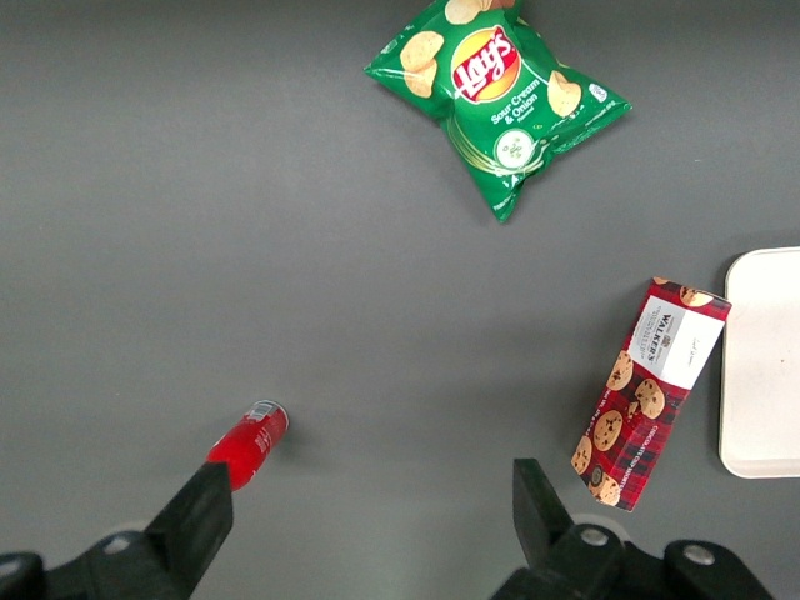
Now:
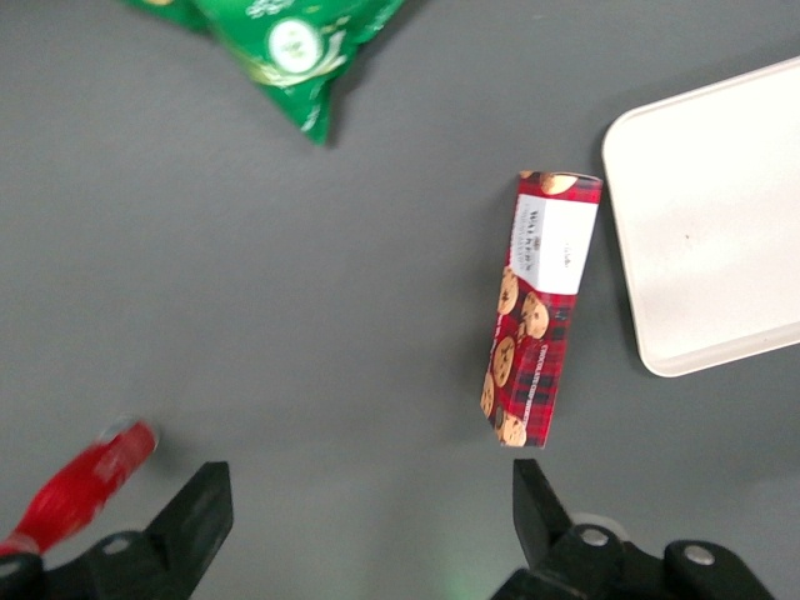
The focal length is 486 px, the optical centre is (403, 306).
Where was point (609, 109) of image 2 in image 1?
[739, 244]
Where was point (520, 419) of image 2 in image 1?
[618, 482]
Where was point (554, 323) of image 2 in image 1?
[668, 409]
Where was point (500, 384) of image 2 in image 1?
[602, 448]
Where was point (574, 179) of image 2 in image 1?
[711, 298]
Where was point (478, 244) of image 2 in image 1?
[603, 327]
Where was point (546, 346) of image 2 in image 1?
[657, 427]
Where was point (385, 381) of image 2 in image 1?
[494, 423]
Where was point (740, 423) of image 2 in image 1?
[798, 536]
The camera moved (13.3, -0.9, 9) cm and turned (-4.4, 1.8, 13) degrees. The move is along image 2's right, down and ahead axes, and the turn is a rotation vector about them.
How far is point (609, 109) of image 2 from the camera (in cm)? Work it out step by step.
In image 1: (739, 244)
Lens distortion: small
Without the rotation = (739, 244) rotated by (4.4, -1.8, -13) degrees = (696, 135)
Shift in x = 696 - 609 = 87 px
Pixels from centre = 696 - 403 = 293 px
Depth = (focal length · move right - pixels from centre · move ahead) / shift = (486 · 13.3 - 293 · 9) / 87 = (6463.8 - 2637) / 87 = 3826.8 / 87 = 44.0 cm
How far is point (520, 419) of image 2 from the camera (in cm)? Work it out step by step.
In image 1: (618, 482)
Lens distortion: small
Without the rotation = (618, 482) rotated by (4.4, -1.8, -13) degrees = (625, 390)
Shift in x = 625 - 520 = 105 px
Pixels from centre = 625 - 403 = 222 px
Depth = (focal length · move right - pixels from centre · move ahead) / shift = (486 · 13.3 - 222 · 9) / 105 = (6463.8 - 1998) / 105 = 4465.8 / 105 = 42.5 cm
